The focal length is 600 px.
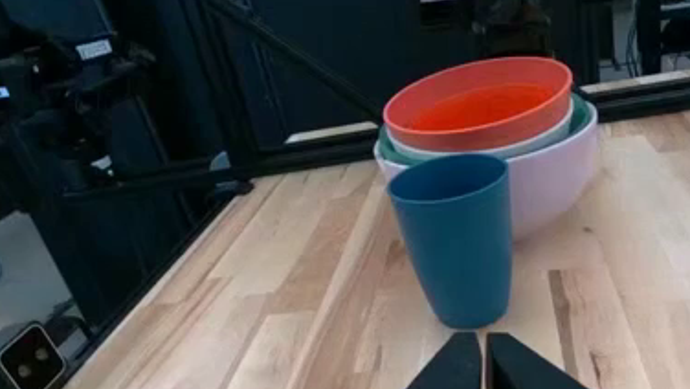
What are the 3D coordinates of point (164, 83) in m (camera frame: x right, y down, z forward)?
(-0.484, -0.297, 1.735)

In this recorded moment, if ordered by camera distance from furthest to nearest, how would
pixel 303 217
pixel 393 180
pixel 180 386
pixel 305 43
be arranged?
pixel 305 43 → pixel 303 217 → pixel 180 386 → pixel 393 180

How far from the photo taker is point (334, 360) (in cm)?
39.8

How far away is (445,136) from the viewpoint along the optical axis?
418 mm

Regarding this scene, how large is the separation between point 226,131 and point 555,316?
539mm

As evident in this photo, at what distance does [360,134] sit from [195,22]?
242 millimetres

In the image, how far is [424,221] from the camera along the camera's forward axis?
35.3cm

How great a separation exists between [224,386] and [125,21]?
143.2 centimetres

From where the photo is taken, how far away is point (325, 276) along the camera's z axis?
514 mm

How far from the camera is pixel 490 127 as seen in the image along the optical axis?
0.41m

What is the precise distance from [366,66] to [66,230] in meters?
1.34

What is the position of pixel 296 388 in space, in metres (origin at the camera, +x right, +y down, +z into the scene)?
(-0.031, 0.125, 0.381)

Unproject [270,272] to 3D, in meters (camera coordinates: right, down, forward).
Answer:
(-0.066, 0.072, 0.550)

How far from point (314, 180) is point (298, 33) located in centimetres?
93.9

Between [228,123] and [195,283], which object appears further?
[228,123]

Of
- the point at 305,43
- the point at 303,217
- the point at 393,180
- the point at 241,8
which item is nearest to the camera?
the point at 393,180

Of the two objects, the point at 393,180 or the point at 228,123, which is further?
the point at 228,123

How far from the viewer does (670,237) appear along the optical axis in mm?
430

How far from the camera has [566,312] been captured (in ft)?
1.24

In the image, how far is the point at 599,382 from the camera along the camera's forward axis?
12.27 inches

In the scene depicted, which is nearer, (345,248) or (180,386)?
(180,386)

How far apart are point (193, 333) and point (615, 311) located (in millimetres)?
319

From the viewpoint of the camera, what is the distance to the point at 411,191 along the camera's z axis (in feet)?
1.30
